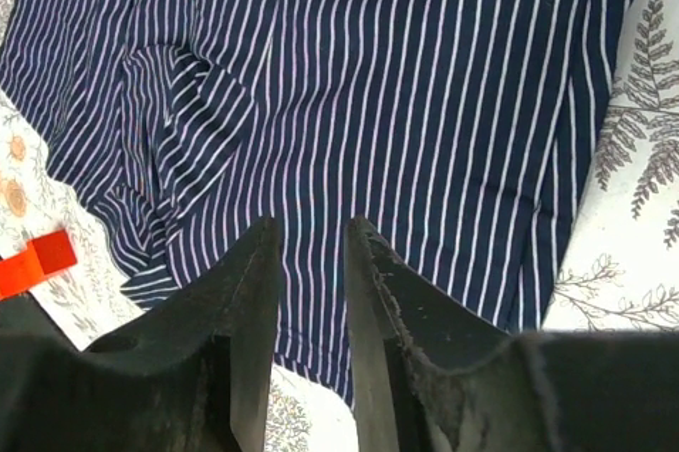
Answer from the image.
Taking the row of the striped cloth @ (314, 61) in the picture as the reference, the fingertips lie below it.
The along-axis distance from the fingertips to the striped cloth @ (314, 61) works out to 11 cm.
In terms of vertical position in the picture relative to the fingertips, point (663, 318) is further down.
